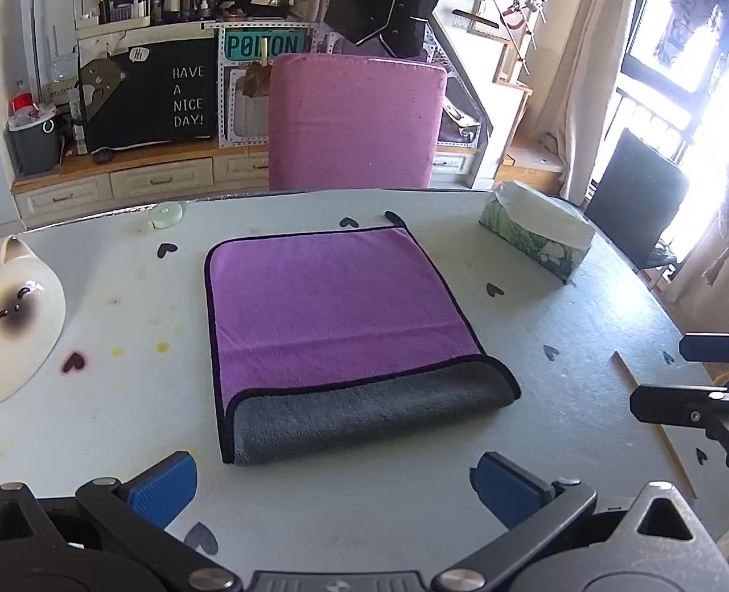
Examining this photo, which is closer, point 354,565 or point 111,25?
point 354,565

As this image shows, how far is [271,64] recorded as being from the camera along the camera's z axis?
5.089 feet

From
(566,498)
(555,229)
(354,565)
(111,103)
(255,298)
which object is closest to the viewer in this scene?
(566,498)

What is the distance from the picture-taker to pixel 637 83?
2.082 metres

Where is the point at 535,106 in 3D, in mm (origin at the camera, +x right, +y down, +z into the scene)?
(1241, -1409, 2697)

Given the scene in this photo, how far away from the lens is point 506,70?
1957 mm

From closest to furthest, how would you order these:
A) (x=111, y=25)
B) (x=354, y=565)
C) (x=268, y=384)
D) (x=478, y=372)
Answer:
(x=354, y=565) < (x=268, y=384) < (x=478, y=372) < (x=111, y=25)

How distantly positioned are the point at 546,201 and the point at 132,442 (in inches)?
25.71

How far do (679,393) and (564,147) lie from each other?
2961 millimetres

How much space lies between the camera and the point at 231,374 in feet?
1.286

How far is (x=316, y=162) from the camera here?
1.704 metres

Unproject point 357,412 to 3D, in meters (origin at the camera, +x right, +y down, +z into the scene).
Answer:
(-0.006, 0.105, 0.373)

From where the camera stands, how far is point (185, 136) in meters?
1.735

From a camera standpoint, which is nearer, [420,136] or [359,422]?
[359,422]

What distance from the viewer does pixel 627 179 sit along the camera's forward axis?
1.445m

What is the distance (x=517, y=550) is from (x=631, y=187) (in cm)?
180.5

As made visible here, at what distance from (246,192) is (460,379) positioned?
1.805 m

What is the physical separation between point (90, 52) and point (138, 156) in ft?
1.865

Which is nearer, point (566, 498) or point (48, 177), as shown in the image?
point (566, 498)

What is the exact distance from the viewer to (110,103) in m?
1.483

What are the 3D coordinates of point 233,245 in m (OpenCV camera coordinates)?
(-0.167, -0.068, 0.529)

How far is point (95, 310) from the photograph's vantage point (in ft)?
1.375

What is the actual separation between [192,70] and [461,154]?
1500 millimetres
